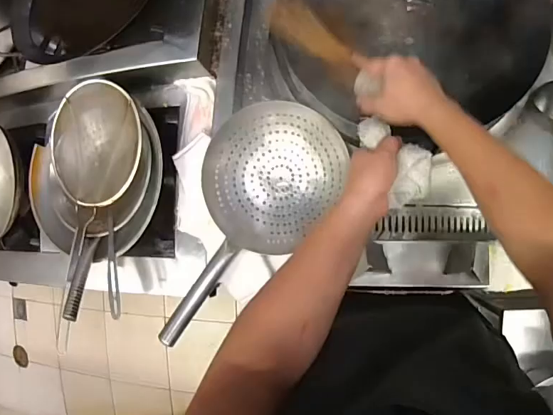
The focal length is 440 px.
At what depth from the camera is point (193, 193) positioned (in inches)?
31.53

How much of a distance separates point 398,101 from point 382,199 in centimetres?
12.8

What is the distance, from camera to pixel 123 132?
827mm

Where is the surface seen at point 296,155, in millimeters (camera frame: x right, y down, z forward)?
(36, -94, 788)

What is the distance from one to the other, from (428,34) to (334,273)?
1.573ft

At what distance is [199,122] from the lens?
0.84 metres

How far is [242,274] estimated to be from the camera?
0.76 m

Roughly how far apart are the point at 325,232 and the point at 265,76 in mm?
473

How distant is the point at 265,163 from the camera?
800mm

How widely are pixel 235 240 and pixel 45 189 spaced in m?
0.45

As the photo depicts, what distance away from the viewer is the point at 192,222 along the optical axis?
32.26 inches

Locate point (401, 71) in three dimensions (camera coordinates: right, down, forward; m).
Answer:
(0.155, -0.176, 0.527)

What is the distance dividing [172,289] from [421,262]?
541 millimetres

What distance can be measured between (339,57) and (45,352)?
184.8cm

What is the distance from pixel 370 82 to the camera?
569 mm

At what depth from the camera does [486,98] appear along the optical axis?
2.012ft

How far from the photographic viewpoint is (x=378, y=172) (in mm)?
549

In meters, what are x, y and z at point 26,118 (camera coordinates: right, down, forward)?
(-0.596, -0.206, 0.891)
